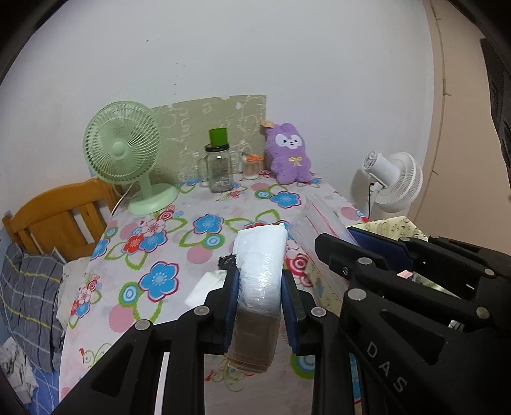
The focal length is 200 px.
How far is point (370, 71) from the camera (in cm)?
55.6
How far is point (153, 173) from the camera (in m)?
0.62
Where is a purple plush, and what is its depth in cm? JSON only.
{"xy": [284, 143], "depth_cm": 58.9}
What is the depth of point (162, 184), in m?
0.60
